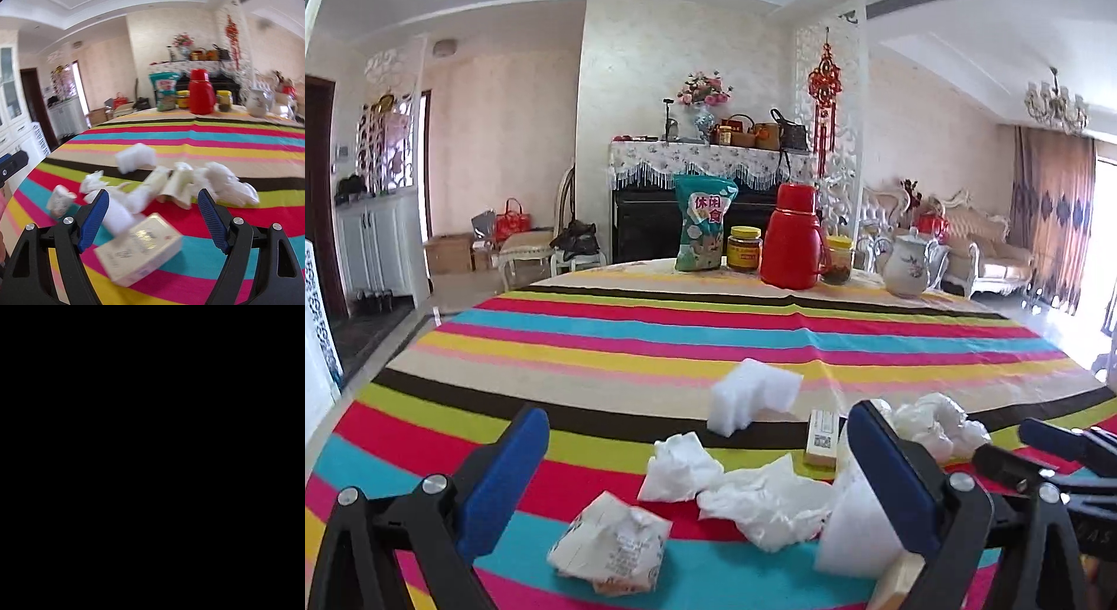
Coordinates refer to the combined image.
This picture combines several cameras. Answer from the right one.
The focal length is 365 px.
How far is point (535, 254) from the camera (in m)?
2.481
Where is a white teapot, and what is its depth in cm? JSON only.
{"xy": [910, 265], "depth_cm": 75.0}
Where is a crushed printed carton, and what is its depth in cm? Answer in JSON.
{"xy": [612, 543], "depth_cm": 17.8}
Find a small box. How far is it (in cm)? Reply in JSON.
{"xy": [822, 439], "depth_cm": 31.7}
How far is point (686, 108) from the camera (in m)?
2.476
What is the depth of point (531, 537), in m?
0.210
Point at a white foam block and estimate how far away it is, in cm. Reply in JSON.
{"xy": [751, 395], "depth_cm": 35.1}
